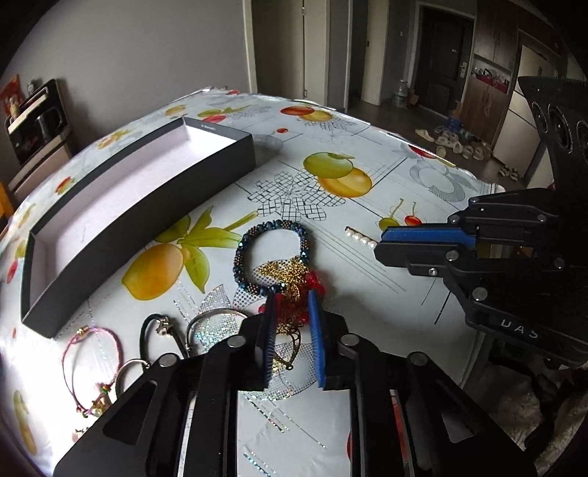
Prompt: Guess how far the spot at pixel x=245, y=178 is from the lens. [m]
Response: 0.223m

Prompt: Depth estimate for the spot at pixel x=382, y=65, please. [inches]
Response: 85.9in

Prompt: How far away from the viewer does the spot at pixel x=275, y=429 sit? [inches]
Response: 3.5in

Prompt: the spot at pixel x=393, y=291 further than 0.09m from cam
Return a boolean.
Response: True

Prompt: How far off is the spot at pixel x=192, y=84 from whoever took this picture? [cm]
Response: 109.9cm

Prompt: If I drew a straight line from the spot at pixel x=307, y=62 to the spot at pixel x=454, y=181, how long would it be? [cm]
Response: 236.8cm

